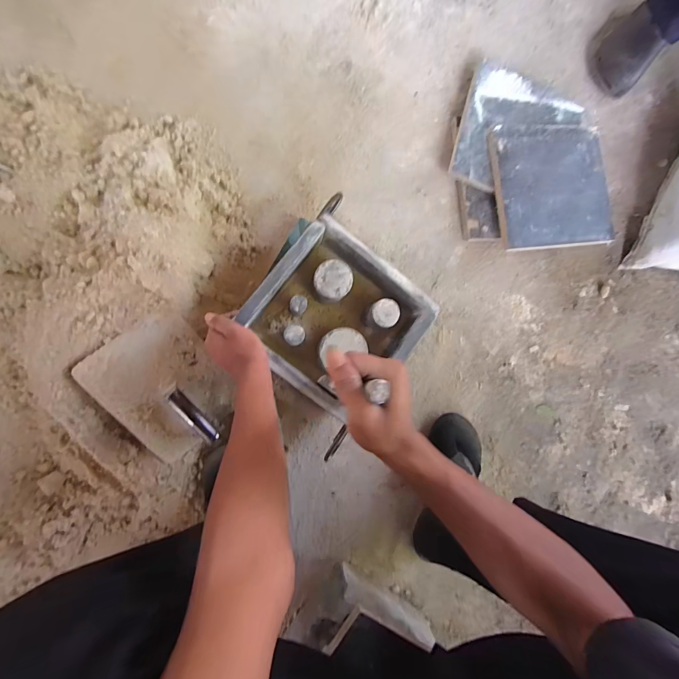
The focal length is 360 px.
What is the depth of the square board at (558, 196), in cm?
70.8
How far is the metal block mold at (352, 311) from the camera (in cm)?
58.6
